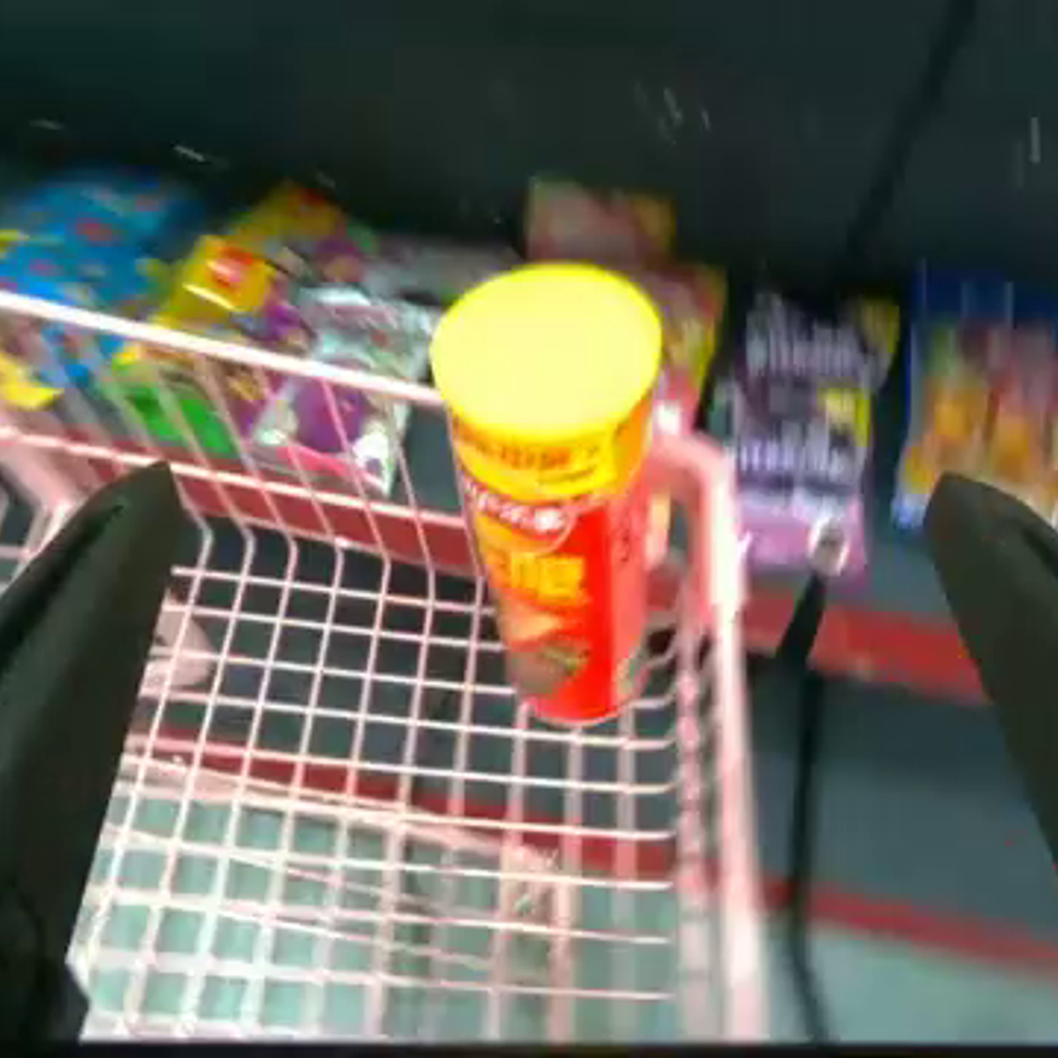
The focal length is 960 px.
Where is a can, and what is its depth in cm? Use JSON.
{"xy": [551, 483], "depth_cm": 30.5}
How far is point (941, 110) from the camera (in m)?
0.622
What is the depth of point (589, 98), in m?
0.666
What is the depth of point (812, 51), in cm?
61.1
